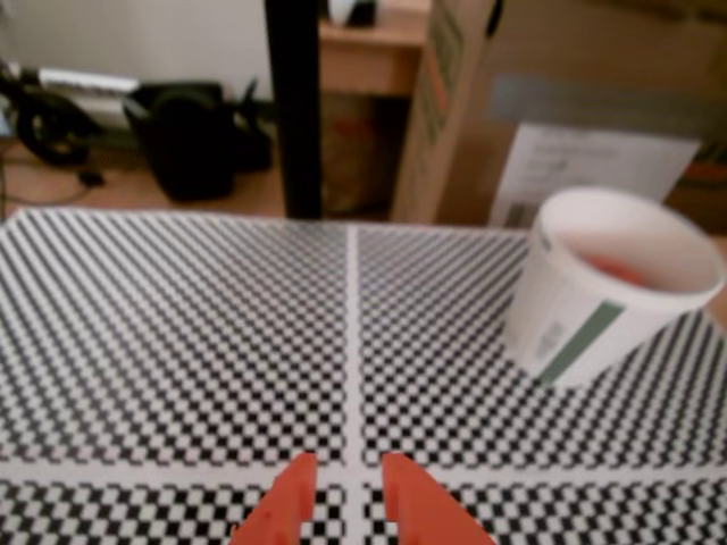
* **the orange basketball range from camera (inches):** Not in view.
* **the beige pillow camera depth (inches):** No beige pillow visible.
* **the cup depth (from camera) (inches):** 8.3
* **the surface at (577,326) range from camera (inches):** 8.3
